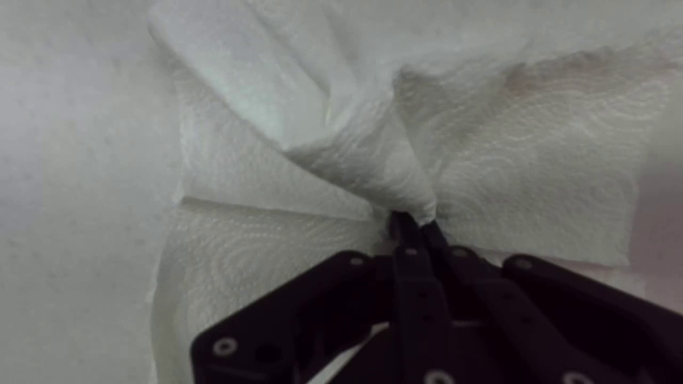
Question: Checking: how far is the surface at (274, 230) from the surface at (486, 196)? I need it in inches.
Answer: About 3.4 inches, straight-line.

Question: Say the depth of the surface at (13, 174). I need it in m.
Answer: Close to 0.169 metres.

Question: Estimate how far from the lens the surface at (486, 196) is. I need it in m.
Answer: I'd estimate 0.153 metres.

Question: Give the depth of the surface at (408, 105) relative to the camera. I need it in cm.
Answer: I'd estimate 14.3 centimetres.

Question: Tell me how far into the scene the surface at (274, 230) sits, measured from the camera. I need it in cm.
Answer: The surface at (274, 230) sits about 16.5 centimetres away.

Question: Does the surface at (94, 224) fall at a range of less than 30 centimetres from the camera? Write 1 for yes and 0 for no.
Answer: 1

